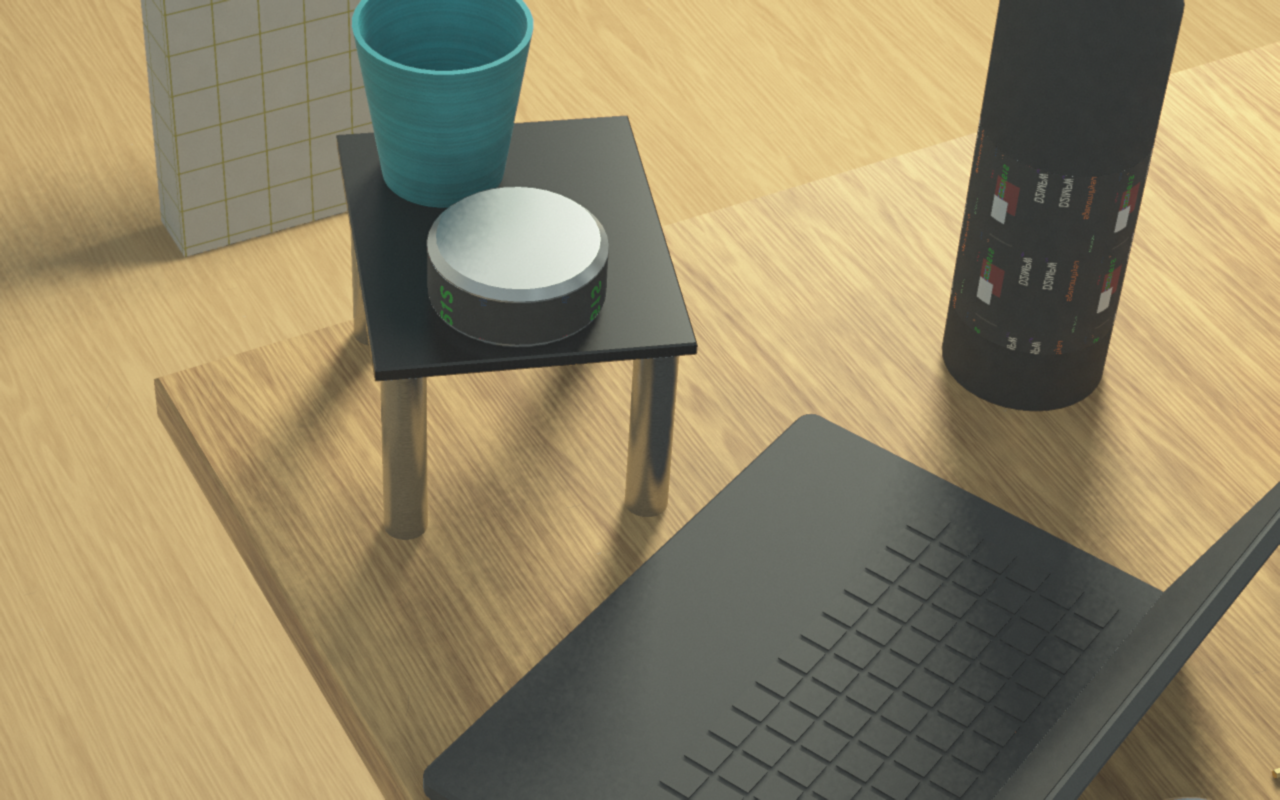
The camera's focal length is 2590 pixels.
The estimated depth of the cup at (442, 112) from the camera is 1.23 m.
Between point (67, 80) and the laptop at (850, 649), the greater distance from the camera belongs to point (67, 80).
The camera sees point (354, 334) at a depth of 1.39 m.
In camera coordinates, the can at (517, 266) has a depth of 1.19 m.
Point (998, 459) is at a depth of 1.34 m.
